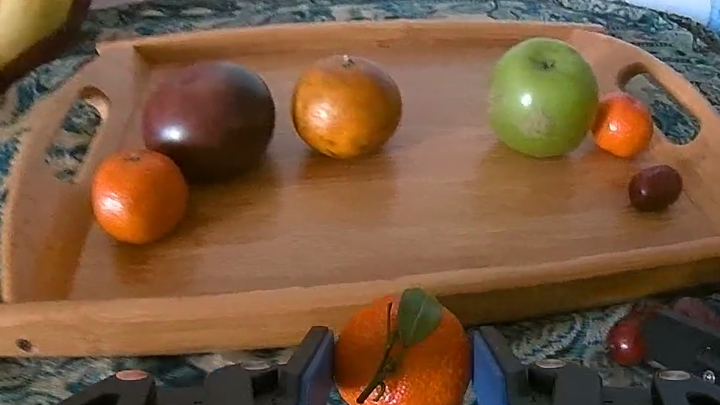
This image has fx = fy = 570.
Sweeping a sheet leftward across the whole view, which ends up covered first: the green leaf or the green apple? the green apple
Starting at the green leaf in the picture, which horizontal direction leads toward the green apple, left or right? right
